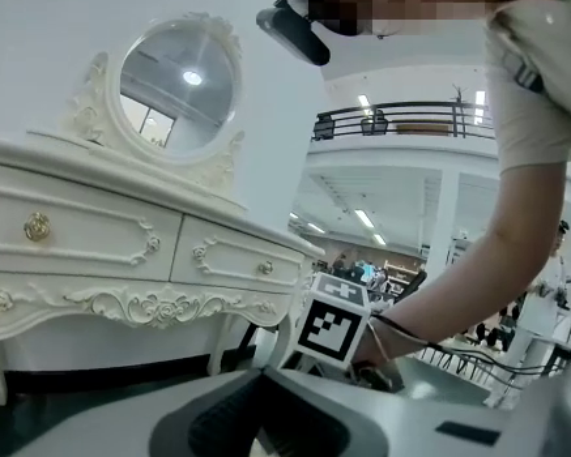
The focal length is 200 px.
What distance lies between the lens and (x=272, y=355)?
24.54 inches

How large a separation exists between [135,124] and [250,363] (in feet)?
4.417

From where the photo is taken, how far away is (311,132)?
1.322m

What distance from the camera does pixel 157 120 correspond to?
1.978 ft

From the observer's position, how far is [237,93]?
0.813m

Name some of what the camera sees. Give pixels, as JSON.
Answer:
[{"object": "oval mirror", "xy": [179, 80]}]

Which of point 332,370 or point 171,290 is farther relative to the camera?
point 171,290

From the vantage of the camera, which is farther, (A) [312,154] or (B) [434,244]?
(A) [312,154]

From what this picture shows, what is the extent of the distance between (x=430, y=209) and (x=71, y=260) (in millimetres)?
4902

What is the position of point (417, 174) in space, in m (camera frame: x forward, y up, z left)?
(2.745, 0.850, -1.933)

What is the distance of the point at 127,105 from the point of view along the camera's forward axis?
0.502 metres

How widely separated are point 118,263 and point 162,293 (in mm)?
91

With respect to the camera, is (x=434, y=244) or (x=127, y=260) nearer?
(x=127, y=260)

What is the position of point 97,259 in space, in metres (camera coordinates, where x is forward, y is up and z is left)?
(0.196, -0.030, 0.252)

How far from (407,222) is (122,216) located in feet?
18.708

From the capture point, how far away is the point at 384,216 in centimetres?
501.1

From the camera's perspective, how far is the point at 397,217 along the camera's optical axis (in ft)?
15.689

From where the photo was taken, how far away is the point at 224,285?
14.88 inches
